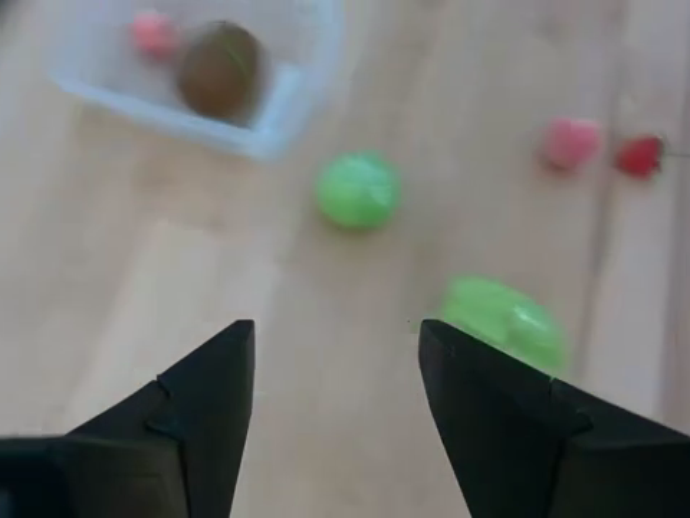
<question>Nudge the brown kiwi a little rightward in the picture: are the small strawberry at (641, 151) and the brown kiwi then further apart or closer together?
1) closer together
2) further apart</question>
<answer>1)</answer>
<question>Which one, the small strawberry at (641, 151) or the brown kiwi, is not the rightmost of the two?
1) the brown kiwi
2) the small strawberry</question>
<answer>1)</answer>
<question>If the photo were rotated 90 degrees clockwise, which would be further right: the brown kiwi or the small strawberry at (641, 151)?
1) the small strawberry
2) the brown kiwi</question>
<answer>2)</answer>
